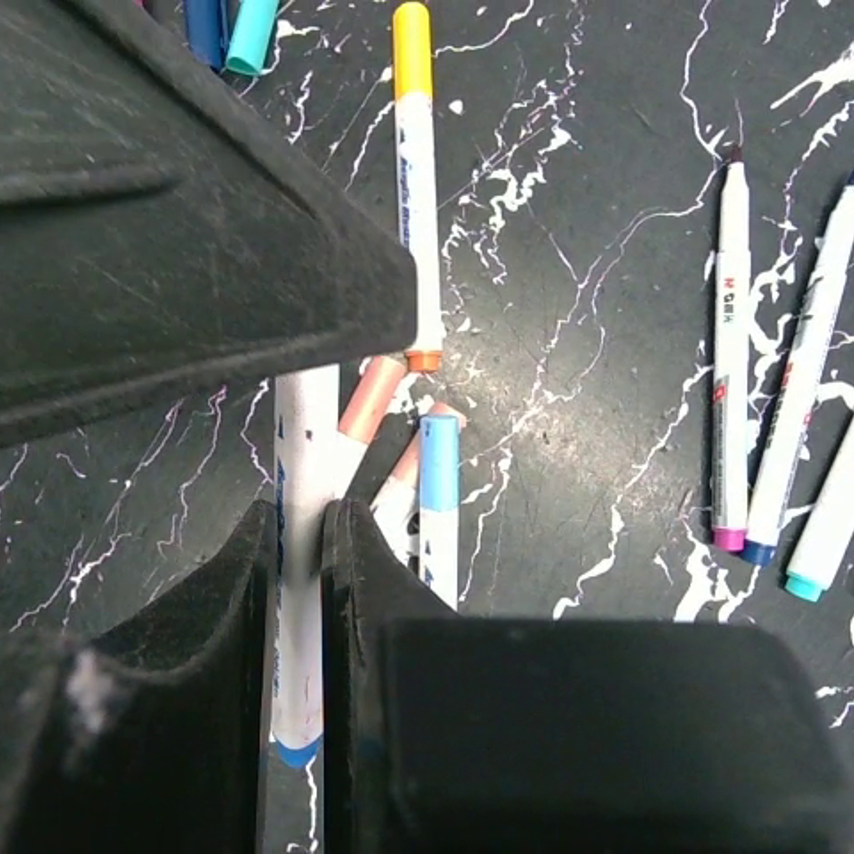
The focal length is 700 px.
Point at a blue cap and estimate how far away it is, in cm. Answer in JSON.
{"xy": [438, 427], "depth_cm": 22.3}
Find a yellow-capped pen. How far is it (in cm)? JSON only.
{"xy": [418, 134], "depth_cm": 23.2}
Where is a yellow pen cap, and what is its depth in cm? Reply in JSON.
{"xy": [410, 43], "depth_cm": 23.1}
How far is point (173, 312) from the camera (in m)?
0.076
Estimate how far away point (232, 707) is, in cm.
6.1
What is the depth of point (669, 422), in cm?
24.0
